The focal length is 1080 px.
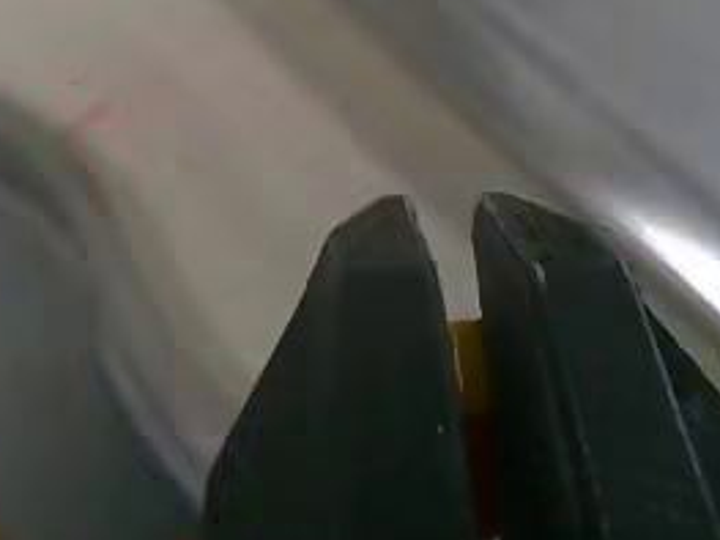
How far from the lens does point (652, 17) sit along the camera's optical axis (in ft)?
0.634

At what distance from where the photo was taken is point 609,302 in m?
0.077

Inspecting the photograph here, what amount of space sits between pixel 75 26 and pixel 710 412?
0.520 ft

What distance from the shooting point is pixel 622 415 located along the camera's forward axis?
2.70 inches

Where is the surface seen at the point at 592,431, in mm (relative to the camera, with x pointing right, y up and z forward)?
(14, -10, 68)

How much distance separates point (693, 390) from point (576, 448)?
11 mm

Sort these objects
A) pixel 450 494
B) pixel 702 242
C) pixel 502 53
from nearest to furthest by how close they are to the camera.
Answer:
1. pixel 450 494
2. pixel 702 242
3. pixel 502 53

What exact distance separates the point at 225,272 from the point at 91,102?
0.043m

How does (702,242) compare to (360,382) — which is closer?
(360,382)

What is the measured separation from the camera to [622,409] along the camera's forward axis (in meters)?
0.069

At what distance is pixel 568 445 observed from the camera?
0.222 ft

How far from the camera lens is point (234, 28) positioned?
0.198 m

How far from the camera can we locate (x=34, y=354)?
170mm

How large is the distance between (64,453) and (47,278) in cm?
2.8

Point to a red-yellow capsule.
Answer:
(466, 368)

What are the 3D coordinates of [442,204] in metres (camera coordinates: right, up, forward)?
(0.014, 0.011, 0.182)

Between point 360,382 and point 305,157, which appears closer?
point 360,382

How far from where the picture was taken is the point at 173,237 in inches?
7.08
